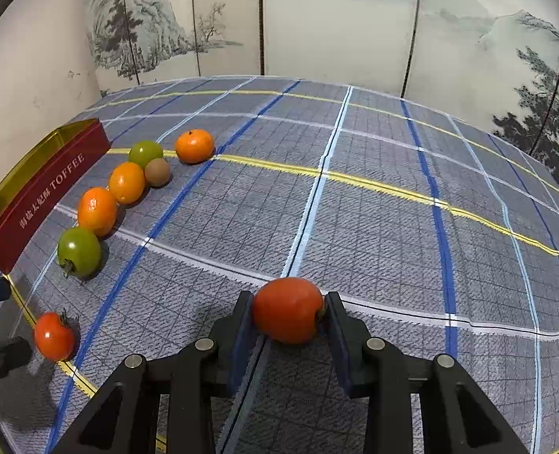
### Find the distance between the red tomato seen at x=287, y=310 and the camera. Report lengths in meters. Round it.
0.10

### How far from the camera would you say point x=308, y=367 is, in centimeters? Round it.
10

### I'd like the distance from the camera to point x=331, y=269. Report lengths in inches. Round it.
6

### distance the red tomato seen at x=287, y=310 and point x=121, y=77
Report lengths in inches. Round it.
70

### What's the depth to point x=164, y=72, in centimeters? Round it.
105

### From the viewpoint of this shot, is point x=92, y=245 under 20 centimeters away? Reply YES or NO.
YES

